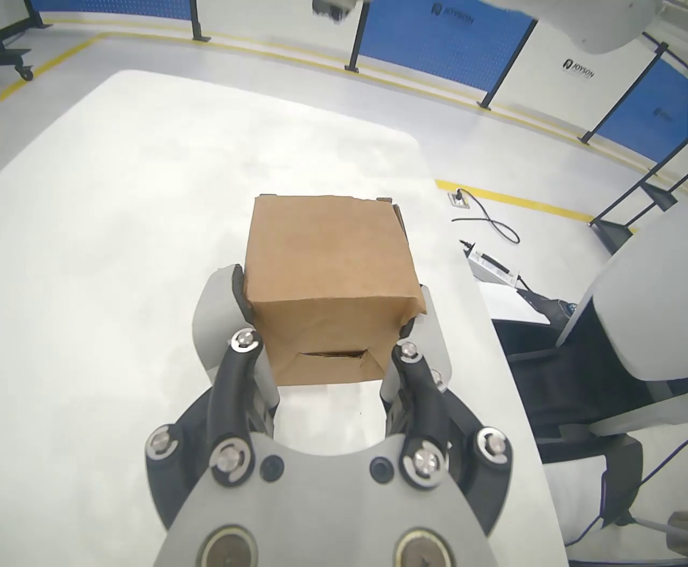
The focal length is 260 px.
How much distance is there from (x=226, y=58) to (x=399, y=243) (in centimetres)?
277.3

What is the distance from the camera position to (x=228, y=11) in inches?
77.90

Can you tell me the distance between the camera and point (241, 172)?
1.139 feet

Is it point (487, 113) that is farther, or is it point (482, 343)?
point (487, 113)

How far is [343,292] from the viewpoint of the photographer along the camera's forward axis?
0.108 m

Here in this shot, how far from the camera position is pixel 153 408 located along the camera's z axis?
0.180 m

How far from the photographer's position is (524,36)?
80.64 inches

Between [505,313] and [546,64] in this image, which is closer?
[505,313]

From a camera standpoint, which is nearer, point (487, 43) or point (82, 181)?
point (82, 181)

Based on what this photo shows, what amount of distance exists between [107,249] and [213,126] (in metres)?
0.266

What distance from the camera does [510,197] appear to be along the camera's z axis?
1674mm

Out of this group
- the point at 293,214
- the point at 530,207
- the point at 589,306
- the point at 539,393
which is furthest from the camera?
the point at 530,207

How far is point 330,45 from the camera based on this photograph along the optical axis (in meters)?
2.213

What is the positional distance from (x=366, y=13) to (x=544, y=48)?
66.97 inches

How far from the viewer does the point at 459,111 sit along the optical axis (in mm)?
2351

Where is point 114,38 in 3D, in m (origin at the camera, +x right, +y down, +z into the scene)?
(-1.785, -2.081, 1.886)

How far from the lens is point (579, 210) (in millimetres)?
1794

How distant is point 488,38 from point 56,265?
3344 mm

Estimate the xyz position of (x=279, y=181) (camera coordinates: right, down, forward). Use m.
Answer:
(-0.068, -0.147, 0.353)

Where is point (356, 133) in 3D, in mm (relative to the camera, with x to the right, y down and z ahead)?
(53, -295, 483)

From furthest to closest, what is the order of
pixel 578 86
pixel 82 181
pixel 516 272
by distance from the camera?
pixel 578 86, pixel 516 272, pixel 82 181

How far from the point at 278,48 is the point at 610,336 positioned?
306.1cm

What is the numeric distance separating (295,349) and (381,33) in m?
3.055
